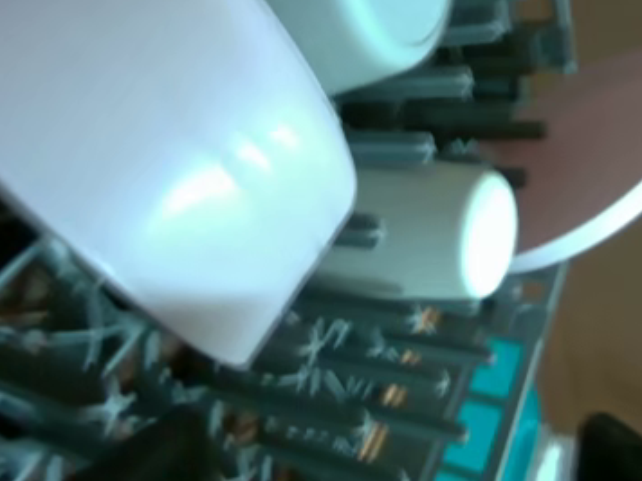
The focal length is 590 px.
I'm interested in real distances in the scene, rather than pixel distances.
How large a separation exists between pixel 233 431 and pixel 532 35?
0.33 metres

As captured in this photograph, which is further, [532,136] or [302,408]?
[532,136]

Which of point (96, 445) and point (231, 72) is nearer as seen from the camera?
point (231, 72)

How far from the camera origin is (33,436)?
0.657ft

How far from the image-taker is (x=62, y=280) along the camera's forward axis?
0.675ft

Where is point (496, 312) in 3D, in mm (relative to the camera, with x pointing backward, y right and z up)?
(-422, 130, -53)

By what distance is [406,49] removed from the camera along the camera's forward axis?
0.708 feet

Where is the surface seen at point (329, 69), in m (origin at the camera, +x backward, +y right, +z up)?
(-0.211, 0.003, 0.062)

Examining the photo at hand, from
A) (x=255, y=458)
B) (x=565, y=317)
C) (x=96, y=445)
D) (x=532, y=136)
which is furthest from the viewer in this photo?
(x=565, y=317)

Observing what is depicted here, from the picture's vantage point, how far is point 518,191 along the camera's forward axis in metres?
0.36

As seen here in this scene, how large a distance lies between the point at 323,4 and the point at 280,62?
7.3cm

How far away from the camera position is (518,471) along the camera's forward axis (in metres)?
0.73

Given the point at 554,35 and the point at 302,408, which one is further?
the point at 554,35

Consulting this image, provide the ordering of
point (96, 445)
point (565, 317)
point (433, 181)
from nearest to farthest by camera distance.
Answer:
1. point (96, 445)
2. point (433, 181)
3. point (565, 317)

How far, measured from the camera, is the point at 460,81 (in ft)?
0.90

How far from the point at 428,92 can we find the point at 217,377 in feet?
0.54

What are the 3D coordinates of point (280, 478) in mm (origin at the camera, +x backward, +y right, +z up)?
(-310, -20, -123)

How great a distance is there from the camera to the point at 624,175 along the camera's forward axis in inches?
10.66

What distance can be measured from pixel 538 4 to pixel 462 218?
253 millimetres

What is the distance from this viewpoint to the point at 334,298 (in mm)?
264

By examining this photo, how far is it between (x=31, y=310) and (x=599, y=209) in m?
0.24

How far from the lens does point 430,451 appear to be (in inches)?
14.53

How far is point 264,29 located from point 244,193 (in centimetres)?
3.5
